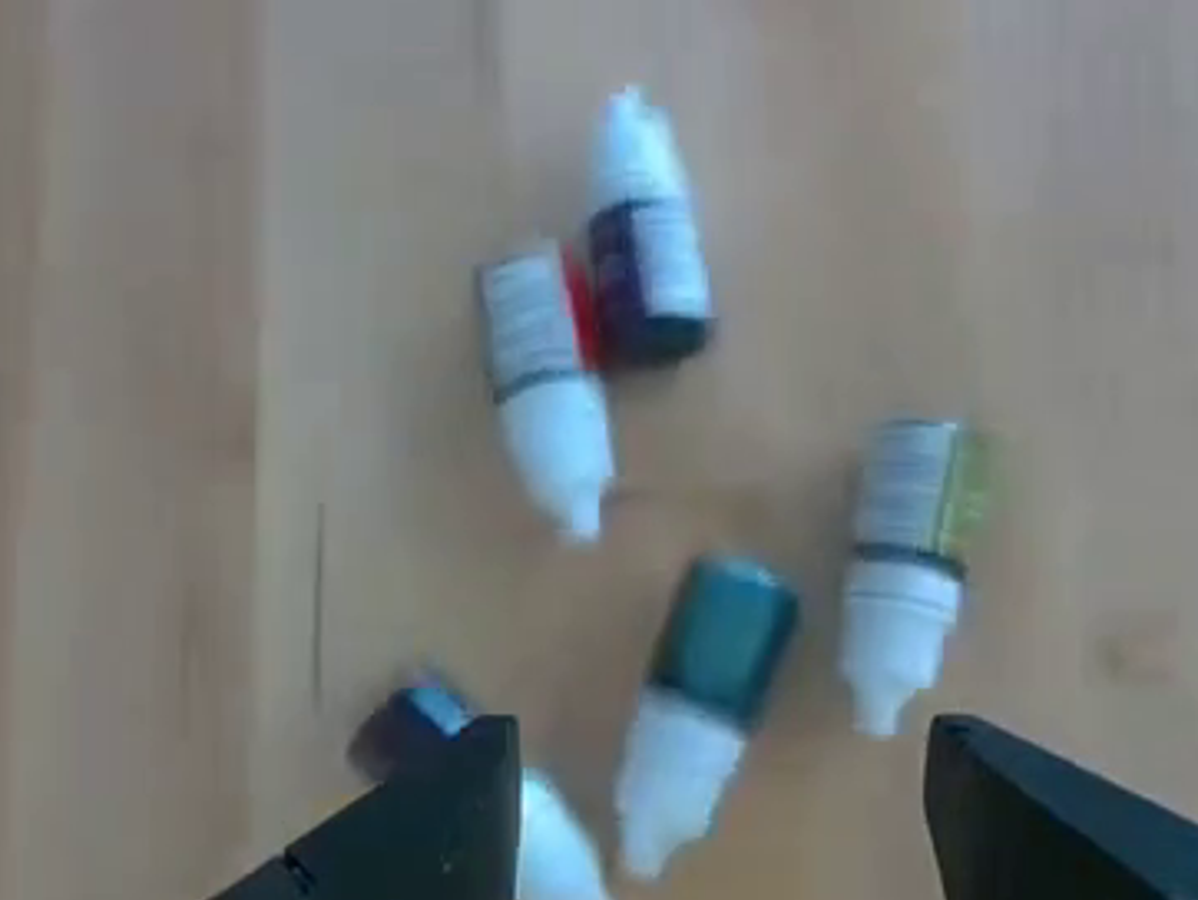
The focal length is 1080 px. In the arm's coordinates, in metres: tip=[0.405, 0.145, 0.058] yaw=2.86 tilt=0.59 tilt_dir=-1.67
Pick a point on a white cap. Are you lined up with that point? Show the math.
White cap: at (686, 746)
Where the gripper would land: (764, 799)
Error right in the picture ~ -0.010 m
Error up in the picture ~ 0.007 m
Picture right, in the arm's axes = (cos(yaw), sin(yaw)) = (cos(2.86), sin(2.86)) = (-0.961, 0.278)
Picture up, in the arm's axes = (-sin(yaw), cos(yaw)) = (-0.278, -0.961)
Move = error right * picture right + error up * picture up = -0.010 * (-0.961, 0.278) + 0.007 * (-0.278, -0.961) = (0.008, -0.010) m
Target = tip + move = (0.405, 0.145) + (0.008, -0.010) = (0.413, 0.135) m
Distance to move = sqrt(0.008**2 + (-0.010)**2) = 0.013 m
Lined up (within 0.02 m)? 0.013 < 0.02, so yes
